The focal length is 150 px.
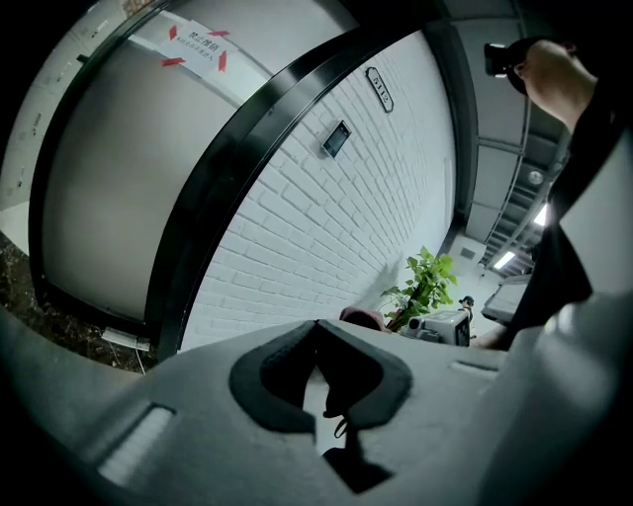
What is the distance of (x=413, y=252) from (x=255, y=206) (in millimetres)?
1845

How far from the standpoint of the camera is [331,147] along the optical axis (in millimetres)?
497

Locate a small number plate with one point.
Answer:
[378,88]

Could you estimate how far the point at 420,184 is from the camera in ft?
3.639

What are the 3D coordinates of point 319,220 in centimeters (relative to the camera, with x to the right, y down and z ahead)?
(1.3, -13.8, 64.9)

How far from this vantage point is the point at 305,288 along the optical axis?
0.778 metres

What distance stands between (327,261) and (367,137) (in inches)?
25.99

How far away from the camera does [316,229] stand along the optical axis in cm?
65.7

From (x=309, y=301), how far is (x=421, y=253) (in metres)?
1.222

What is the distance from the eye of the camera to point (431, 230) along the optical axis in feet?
6.083

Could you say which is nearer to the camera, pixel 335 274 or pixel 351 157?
pixel 351 157

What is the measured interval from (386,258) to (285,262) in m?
0.933

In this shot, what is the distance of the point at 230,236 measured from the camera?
459 millimetres

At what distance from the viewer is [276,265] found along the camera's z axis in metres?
0.614

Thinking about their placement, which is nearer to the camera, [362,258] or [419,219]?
[362,258]

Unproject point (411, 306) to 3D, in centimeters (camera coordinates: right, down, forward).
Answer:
(82.2, 47.6, 112.5)

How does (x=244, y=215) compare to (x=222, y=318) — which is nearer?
(x=244, y=215)

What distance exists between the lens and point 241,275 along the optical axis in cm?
54.0
